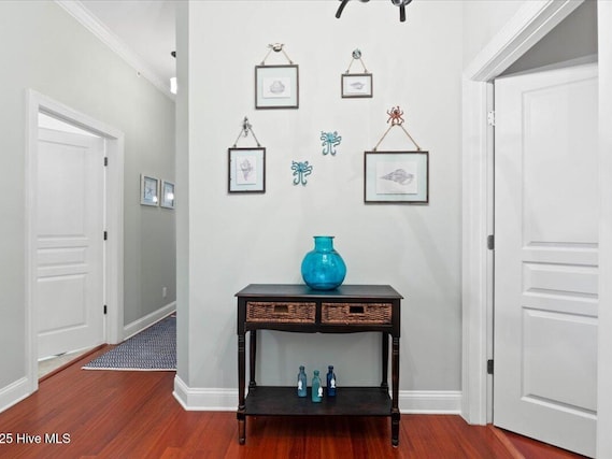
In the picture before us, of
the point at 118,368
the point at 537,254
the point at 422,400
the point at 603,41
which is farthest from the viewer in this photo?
the point at 118,368

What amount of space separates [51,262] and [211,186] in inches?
77.0

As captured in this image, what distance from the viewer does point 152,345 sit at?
3.54 meters

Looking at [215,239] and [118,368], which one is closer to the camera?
[215,239]

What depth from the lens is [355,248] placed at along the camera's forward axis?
2312 millimetres

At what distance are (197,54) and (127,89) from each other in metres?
1.86

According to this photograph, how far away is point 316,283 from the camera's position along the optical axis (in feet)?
6.74

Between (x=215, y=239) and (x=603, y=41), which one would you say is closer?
(x=603, y=41)

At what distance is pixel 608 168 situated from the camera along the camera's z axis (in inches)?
44.1

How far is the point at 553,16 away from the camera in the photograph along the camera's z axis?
4.80 feet

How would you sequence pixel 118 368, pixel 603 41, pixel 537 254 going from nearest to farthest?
pixel 603 41 → pixel 537 254 → pixel 118 368

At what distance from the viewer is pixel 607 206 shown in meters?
1.12

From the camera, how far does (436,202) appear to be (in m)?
2.28

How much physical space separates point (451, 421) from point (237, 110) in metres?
2.31

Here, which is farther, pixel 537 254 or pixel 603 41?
pixel 537 254

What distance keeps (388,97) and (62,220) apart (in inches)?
118

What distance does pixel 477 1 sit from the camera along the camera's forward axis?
207 cm

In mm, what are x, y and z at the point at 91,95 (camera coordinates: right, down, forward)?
(-1842, -1159, 3231)

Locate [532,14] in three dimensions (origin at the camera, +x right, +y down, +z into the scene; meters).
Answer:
(0.94, -0.89, 1.50)

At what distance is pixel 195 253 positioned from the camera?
234 centimetres

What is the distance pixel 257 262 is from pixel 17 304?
163 centimetres

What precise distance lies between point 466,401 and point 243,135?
212cm

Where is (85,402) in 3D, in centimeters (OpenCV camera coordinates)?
(-142, 112, 241)
